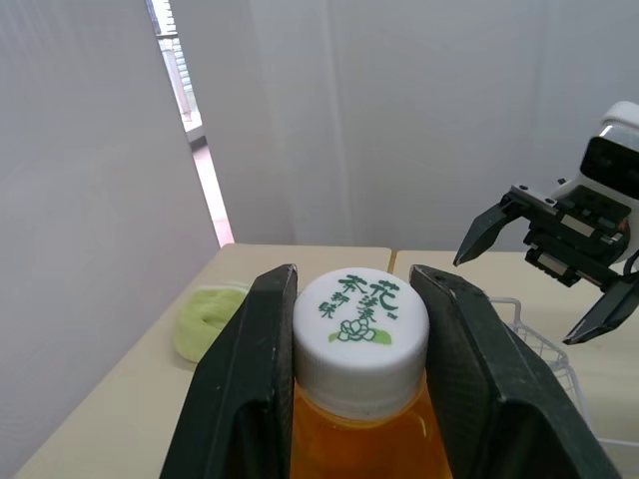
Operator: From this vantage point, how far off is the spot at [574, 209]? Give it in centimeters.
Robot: 23.4 cm.
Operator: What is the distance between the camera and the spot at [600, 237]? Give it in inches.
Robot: 9.0 in.
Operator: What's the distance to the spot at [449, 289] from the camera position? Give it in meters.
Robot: 0.081 m.
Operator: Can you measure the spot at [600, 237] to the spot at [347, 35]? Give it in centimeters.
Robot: 74.2 cm.
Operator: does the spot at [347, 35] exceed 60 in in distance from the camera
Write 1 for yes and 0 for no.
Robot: 0
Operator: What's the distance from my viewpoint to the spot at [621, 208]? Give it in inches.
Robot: 8.8 in.
